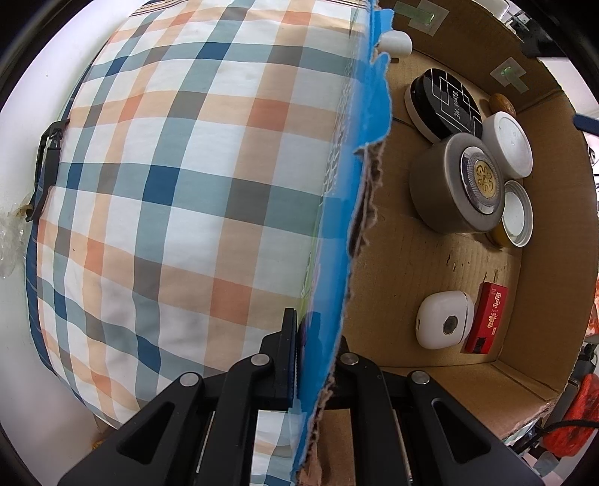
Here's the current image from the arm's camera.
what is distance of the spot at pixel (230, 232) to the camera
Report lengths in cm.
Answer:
Around 16.3 centimetres.
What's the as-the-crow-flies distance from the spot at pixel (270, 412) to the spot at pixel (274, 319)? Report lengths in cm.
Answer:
Approximately 8.8 centimetres.
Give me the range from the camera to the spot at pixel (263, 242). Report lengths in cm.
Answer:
Approximately 16.5 centimetres.
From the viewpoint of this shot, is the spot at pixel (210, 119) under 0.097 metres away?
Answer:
no
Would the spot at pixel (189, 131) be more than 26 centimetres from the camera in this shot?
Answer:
no
